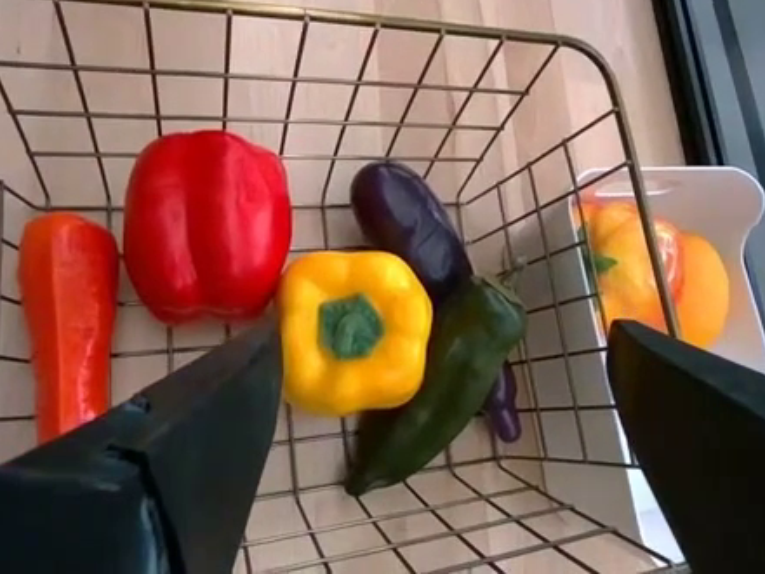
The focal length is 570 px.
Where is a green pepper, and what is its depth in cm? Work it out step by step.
Position in the image: (407, 433)
Edge pixels: (367, 491), (506, 289)
Apparent size = √((506 - 367)² + (491 - 289)²) = 245 px
Actual size ≈ 11.9 cm
Distance from the camera = focal length × actual size / apparent size = 570 × 11.9 / 245 = 27.7 cm
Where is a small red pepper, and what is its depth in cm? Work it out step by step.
Position in the image: (206, 207)
Edge pixels: (207, 131), (207, 315)
Apparent size = 315 - 131 = 184 px
Actual size ≈ 8.0 cm
Distance from the camera = focal length × actual size / apparent size = 570 × 8.0 / 184 = 24.8 cm
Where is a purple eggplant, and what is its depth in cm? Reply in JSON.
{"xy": [499, 407], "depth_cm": 29.9}
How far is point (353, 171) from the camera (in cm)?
34.2
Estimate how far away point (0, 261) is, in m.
0.27
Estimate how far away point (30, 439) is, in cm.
25.5
